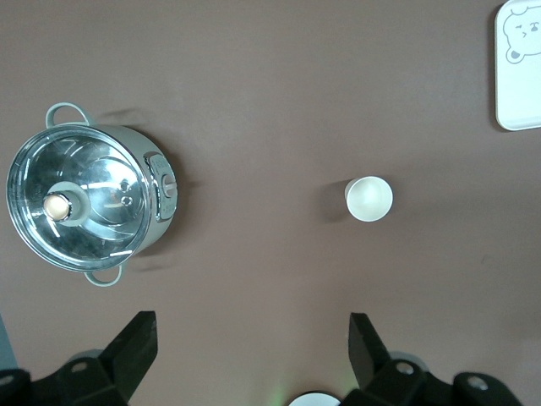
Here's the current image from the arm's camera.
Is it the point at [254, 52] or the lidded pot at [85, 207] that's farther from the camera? the point at [254, 52]
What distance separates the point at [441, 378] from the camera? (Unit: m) roughly 0.695 metres
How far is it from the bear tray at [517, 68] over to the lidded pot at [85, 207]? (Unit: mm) roughly 768 millimetres
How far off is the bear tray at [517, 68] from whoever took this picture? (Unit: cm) roughly 57.9 centimetres
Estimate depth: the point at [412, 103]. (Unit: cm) roughly 60.0 centimetres
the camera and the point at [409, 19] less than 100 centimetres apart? yes
